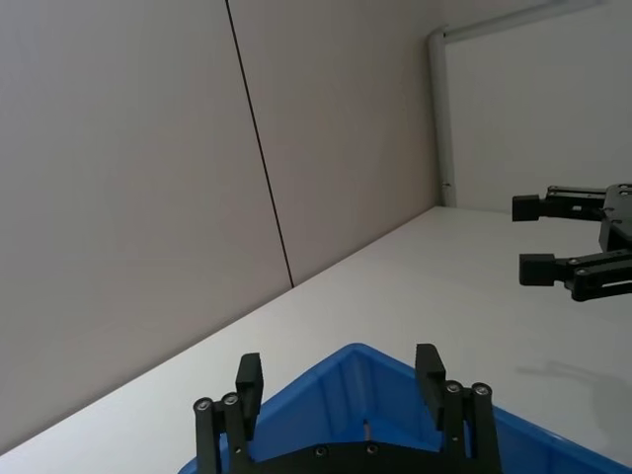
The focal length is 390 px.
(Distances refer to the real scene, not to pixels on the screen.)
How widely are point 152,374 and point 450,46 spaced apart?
74.0 centimetres

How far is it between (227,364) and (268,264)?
0.173 m

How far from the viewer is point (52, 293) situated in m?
0.402

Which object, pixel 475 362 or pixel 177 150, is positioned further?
pixel 177 150

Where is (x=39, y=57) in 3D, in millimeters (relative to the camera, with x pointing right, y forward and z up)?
(-269, 372, 167)

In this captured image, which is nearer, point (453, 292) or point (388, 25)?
point (453, 292)

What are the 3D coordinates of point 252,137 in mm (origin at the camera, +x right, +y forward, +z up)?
(-91, 544, 131)

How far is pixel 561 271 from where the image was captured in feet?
0.704

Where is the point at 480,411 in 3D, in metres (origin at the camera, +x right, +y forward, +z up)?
(0.063, 0.149, -0.069)

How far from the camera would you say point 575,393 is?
0.337 metres

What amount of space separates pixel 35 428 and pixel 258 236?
33.4 cm

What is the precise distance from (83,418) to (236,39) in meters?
0.483

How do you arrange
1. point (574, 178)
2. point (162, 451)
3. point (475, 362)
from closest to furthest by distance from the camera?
1. point (162, 451)
2. point (475, 362)
3. point (574, 178)

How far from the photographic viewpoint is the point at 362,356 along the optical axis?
33.0 centimetres

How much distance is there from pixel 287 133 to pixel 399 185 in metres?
0.291

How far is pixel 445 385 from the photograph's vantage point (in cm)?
15.9

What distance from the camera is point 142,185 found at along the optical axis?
0.452 metres

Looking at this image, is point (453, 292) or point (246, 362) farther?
point (453, 292)

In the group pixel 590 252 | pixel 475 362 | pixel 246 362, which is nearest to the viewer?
pixel 246 362

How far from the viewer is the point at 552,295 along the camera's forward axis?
1.573 ft

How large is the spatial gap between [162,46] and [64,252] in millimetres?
255

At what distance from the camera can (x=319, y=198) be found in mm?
645

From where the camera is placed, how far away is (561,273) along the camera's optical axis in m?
0.215
